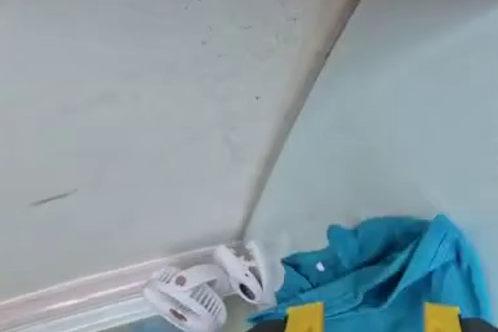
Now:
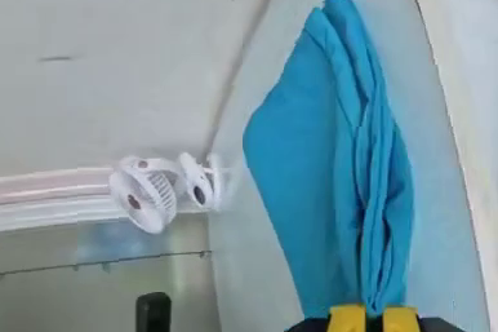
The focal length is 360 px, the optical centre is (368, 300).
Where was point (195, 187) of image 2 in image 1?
[240, 285]
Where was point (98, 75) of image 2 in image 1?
[105, 200]
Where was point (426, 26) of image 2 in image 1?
out of view
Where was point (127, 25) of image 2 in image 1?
[124, 148]
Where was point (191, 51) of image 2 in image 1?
[213, 156]
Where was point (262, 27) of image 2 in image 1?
[303, 127]
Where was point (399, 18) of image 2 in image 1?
out of view
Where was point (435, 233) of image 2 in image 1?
out of view
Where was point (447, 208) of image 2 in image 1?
out of view
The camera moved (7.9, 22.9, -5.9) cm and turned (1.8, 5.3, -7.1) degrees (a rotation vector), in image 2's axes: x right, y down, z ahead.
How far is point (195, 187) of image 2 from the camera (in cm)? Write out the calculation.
Same point in image 1: (240, 285)
Lens distortion: too large to triangulate
Depth by eye ≈ 80.9 cm
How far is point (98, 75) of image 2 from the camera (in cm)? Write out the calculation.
Same point in image 1: (105, 200)
Lens distortion: too large to triangulate
Depth by eye ≈ 48.8 cm
